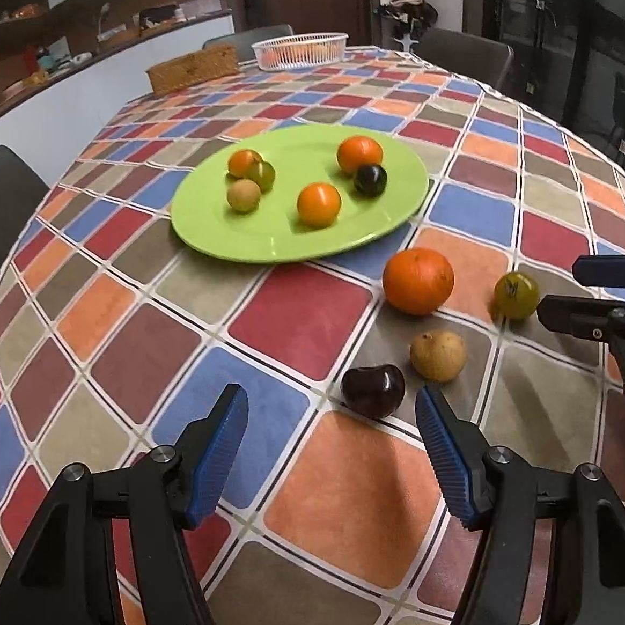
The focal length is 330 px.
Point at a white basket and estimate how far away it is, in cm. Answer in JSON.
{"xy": [303, 49], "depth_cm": 63.7}
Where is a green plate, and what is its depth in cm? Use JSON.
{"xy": [268, 235], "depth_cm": 22.5}
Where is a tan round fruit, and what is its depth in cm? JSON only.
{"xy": [438, 354], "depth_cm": 14.7}
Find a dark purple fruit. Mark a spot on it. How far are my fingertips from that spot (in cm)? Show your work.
Where the fingertips would meet: pixel (331, 392), depth ~ 13.1 cm
Dark purple fruit: pixel (372, 392), depth ~ 14.1 cm
Forward = object depth - fingertip depth = 14.1 - 13.1 = 1.0 cm
Right of the fingertips ~ 1.8 cm
Down from the fingertips ~ 0.3 cm
Straight-line distance = sqrt(forward**2 + right**2 + down**2) = sqrt(1.0**2 + 1.8**2 + 0.3**2) = 2.1 cm
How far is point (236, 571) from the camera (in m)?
0.108
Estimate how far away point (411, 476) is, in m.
0.132
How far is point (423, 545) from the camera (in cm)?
11.2
